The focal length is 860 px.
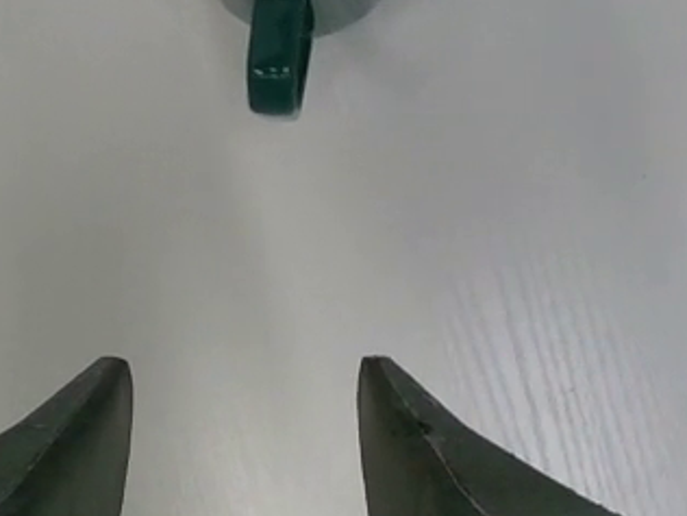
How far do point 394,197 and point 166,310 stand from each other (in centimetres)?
10.2

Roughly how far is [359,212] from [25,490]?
26.4 cm

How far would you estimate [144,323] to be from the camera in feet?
1.12

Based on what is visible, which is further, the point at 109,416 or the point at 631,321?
the point at 631,321

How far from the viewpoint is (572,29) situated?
345mm

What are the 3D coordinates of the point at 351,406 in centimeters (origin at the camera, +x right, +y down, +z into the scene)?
(0.2, 5.8, 33.8)

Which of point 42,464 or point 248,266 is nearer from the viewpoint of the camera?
point 42,464

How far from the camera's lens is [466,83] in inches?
13.55

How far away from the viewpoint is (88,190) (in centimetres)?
34.4

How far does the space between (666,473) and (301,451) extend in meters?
0.14

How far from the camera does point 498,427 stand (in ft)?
1.10

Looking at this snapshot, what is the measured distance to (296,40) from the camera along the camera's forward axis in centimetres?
24.9

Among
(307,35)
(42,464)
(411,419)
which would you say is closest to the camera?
(42,464)

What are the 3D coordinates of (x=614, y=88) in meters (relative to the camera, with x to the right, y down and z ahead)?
(0.105, -0.066, 0.343)

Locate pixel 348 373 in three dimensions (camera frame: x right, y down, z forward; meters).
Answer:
(0.002, 0.045, 0.338)

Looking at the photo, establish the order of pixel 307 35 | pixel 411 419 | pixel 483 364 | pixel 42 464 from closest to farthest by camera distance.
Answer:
1. pixel 42 464
2. pixel 411 419
3. pixel 307 35
4. pixel 483 364

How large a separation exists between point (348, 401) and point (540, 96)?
14.1 cm

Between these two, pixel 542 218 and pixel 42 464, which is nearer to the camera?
pixel 42 464

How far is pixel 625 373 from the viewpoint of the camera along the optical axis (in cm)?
33.7

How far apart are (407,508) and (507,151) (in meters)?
0.26

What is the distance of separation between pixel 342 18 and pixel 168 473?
0.624 ft

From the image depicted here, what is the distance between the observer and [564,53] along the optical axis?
1.129 ft

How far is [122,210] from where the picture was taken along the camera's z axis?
34.4 centimetres
